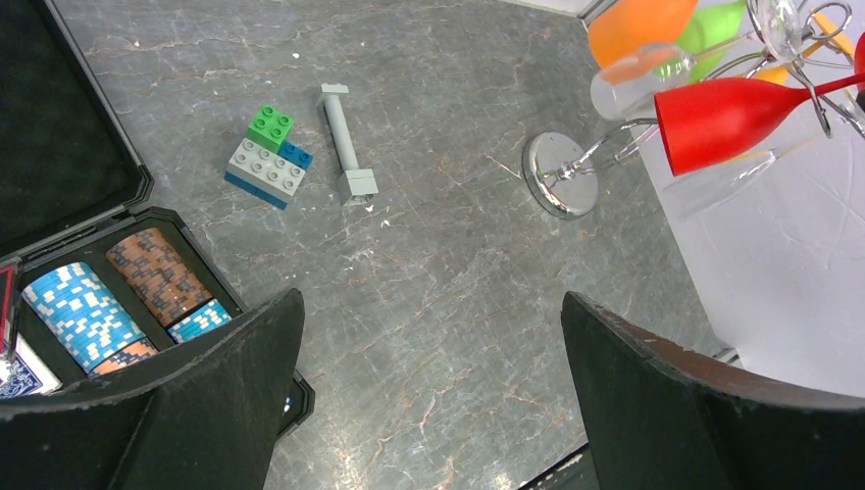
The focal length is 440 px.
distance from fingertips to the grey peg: 34.1 centimetres
